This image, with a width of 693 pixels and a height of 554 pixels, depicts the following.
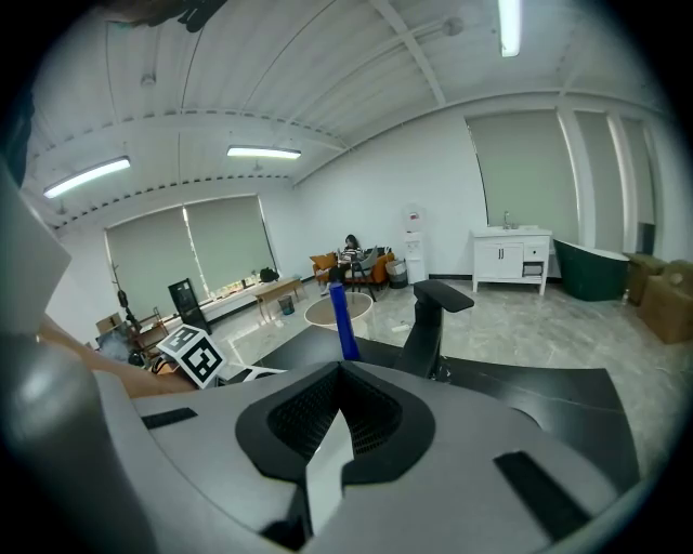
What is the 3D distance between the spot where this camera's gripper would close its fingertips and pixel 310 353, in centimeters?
35.6

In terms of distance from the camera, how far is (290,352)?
0.44 meters

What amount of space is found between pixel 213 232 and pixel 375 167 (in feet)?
11.06

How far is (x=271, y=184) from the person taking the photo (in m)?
3.37

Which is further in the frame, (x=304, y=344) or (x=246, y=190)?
(x=246, y=190)

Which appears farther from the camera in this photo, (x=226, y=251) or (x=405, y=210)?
(x=226, y=251)

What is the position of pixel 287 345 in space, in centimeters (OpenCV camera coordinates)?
(-17.1, 19.5, 47.2)

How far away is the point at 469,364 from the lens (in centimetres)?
26.5

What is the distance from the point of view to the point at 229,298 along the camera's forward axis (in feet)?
9.75

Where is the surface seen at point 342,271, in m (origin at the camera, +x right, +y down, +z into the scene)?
(-0.010, -0.212, 2.994)

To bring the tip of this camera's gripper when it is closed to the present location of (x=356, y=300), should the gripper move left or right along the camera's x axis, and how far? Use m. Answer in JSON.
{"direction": "right", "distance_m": 0.144}

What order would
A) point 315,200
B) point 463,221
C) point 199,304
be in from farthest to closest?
1. point 315,200
2. point 199,304
3. point 463,221

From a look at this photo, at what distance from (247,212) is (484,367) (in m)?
4.18

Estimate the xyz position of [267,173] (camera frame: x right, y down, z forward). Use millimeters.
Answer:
(-1685, -2448, 3085)

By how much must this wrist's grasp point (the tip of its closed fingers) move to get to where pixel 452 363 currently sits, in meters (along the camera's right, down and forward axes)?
(0.234, 0.115, 0.178)

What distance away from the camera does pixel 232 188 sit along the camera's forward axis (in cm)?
277.6

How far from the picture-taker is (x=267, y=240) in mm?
3609

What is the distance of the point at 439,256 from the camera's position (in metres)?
2.43

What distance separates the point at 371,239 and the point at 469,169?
79.66 inches

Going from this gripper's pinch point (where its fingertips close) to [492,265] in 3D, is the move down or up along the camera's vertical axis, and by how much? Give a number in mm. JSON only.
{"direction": "up", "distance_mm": 263}

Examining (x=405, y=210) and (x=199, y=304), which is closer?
(x=405, y=210)

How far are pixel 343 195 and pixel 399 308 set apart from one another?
2527 mm

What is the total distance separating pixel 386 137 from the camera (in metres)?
2.19

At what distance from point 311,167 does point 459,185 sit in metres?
2.97

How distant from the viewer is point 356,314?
165.3 centimetres

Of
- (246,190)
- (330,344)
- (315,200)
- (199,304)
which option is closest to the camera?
(330,344)

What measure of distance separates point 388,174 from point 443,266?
5.936ft
